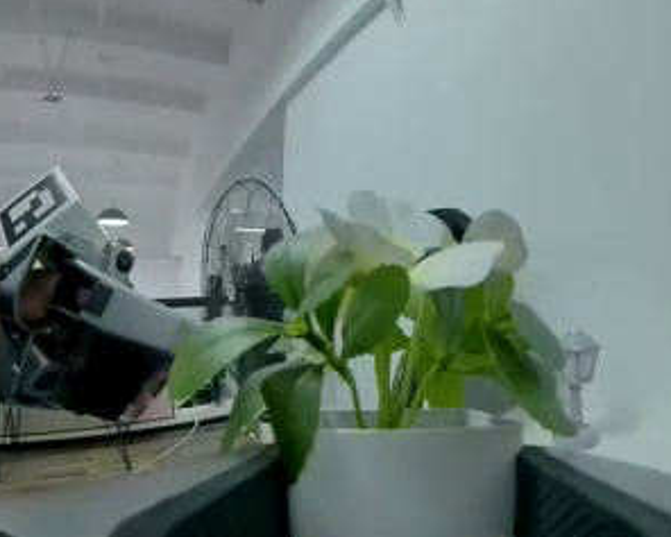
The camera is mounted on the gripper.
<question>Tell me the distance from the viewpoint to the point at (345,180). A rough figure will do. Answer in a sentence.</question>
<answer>The camera's distance to the point at (345,180) comes out to 4 feet.</answer>
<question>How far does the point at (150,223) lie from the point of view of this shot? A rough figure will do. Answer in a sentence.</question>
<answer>The camera is separated from the point at (150,223) by 16 feet.</answer>
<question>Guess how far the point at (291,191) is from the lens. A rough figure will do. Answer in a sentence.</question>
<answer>The distance from the camera to the point at (291,191) is 6 feet.</answer>
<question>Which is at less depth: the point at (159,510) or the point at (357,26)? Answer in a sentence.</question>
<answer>The point at (159,510) and the point at (357,26) differ in depth, and the closer of them is the point at (159,510).</answer>
